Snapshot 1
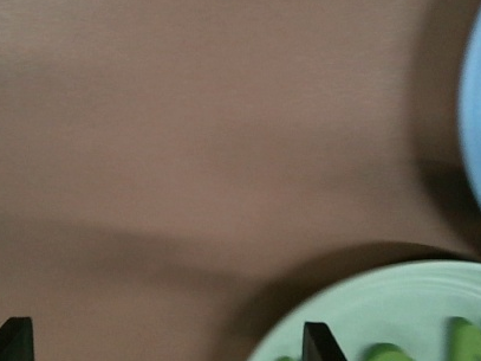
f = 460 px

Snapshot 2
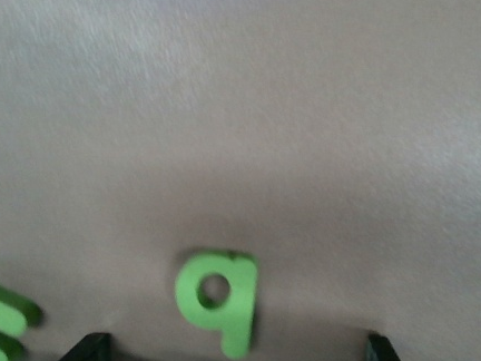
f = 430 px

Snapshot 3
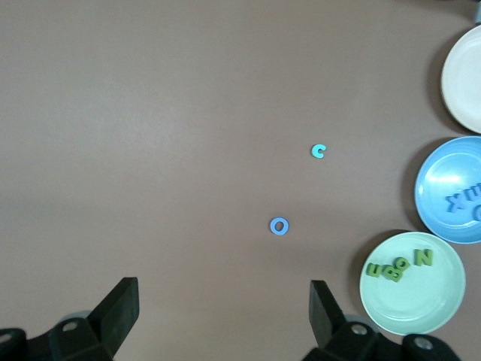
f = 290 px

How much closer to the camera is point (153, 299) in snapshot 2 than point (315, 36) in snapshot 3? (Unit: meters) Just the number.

0.380

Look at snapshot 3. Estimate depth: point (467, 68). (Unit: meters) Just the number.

0.534

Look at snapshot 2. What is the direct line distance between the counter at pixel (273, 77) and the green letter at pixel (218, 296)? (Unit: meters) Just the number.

0.072

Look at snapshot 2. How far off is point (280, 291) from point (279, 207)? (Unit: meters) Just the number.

0.028

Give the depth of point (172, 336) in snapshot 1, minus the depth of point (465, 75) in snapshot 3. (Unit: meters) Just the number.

-0.295

